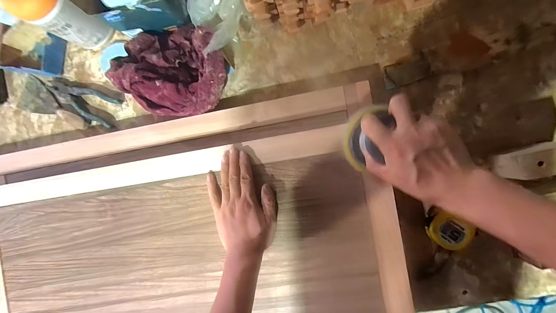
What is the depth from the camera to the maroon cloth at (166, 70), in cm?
46.8
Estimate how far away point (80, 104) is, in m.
0.542
